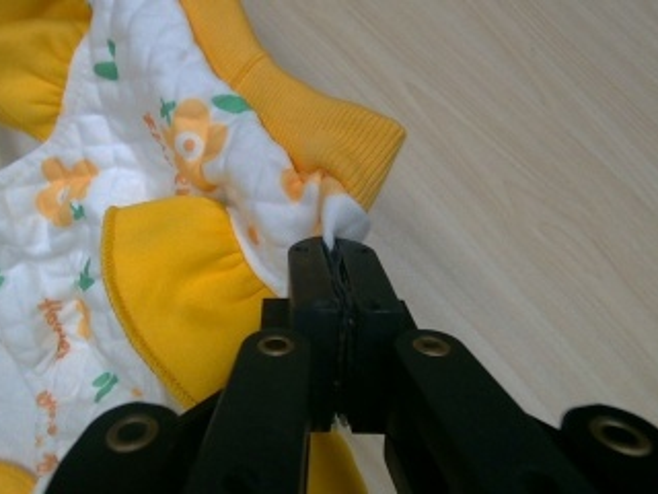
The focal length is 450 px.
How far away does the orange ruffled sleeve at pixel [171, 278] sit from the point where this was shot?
approx. 9.6cm
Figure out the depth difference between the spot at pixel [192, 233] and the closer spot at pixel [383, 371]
approx. 2.6cm
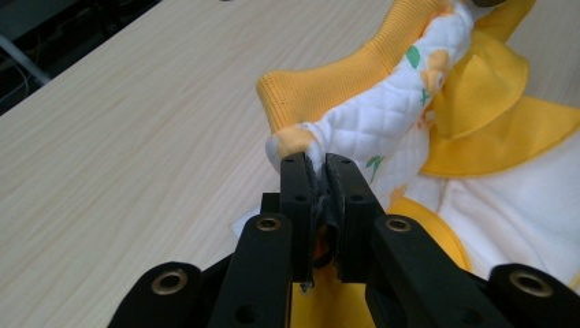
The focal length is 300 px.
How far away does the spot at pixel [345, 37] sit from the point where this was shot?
approx. 31.6cm
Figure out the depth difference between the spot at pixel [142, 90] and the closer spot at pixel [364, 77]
approx. 18.9cm
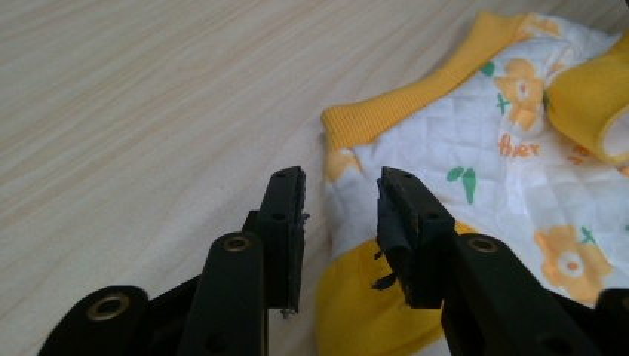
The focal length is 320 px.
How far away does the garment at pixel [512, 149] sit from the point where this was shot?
approx. 13.3cm
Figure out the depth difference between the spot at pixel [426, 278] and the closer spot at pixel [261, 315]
approx. 2.2cm
